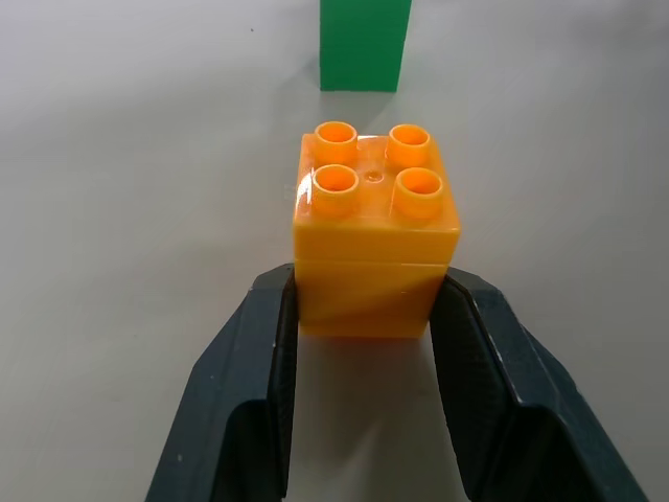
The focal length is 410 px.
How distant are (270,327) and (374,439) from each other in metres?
0.04

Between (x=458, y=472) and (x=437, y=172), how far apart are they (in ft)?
0.20

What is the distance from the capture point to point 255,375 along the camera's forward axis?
2.41 inches

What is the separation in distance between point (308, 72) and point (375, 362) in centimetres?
13.9

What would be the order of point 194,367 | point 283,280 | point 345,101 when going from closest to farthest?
1. point 194,367
2. point 283,280
3. point 345,101

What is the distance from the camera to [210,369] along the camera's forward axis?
0.06m

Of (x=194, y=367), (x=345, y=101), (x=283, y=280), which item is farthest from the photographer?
(x=345, y=101)

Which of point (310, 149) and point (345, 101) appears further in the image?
point (345, 101)

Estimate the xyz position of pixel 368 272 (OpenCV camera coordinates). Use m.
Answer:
(0.007, 0.004, 0.086)

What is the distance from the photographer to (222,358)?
6.5 cm

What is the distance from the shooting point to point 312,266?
0.09 metres

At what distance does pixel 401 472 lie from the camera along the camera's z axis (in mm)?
81

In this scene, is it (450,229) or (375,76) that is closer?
(450,229)

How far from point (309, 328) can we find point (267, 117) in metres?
0.10

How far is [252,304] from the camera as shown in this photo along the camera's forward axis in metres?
0.08

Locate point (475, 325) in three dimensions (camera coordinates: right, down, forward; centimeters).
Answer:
(2.4, 1.3, 7.1)

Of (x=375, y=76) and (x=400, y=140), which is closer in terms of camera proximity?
(x=400, y=140)

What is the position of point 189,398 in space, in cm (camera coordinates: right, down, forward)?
(-2.1, 2.1, 6.0)

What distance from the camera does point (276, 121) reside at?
16.1 centimetres

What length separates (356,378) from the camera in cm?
9.1

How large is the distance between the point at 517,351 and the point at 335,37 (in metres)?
0.14

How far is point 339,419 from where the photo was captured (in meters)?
0.09
